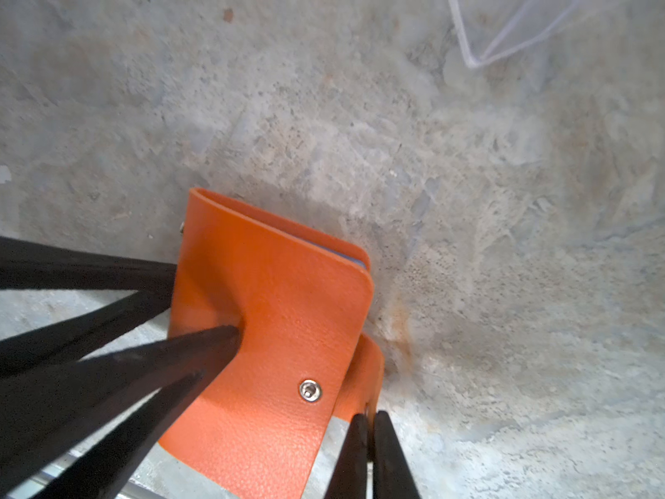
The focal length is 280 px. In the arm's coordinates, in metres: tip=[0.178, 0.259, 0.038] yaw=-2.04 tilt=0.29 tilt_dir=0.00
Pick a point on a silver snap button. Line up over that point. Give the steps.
Silver snap button: at (310, 390)
Going straight down, the gripper lands at: (371, 378)
Error right in the picture ~ -0.021 m
Error up in the picture ~ 0.007 m, after correcting for the viewing angle (in raw pixels, the point is below the landing spot)
Picture right, in the arm's axes = (cos(yaw), sin(yaw)) = (cos(-2.04), sin(-2.04)) = (-0.452, -0.892)
Picture up, in the arm's axes = (-sin(yaw), cos(yaw)) = (0.892, -0.452)
Move = error right * picture right + error up * picture up = -0.021 * (-0.452, -0.892) + 0.007 * (0.892, -0.452) = (0.016, 0.016) m
New position = tip + move = (0.178, 0.259) + (0.016, 0.016) = (0.194, 0.275) m
Distance to move = sqrt(0.016**2 + 0.016**2) = 0.023 m
Already lined up (within 0.02 m)? 0.023 >= 0.02, so no
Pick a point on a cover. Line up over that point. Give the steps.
Cover: at (274, 302)
Going straight down, the gripper lands at: (371, 378)
Error right in the picture ~ -0.032 m
Error up in the picture ~ 0.039 m
Picture right, in the arm's axes = (cos(yaw), sin(yaw)) = (cos(-2.04), sin(-2.04)) = (-0.452, -0.892)
Picture up, in the arm's axes = (-sin(yaw), cos(yaw)) = (0.892, -0.452)
Move = error right * picture right + error up * picture up = -0.032 * (-0.452, -0.892) + 0.039 * (0.892, -0.452) = (0.049, 0.011) m
New position = tip + move = (0.178, 0.259) + (0.049, 0.011) = (0.227, 0.270) m
Distance to move = sqrt(0.049**2 + 0.011**2) = 0.050 m
Already lined up (within 0.02 m)? 0.050 >= 0.02, so no
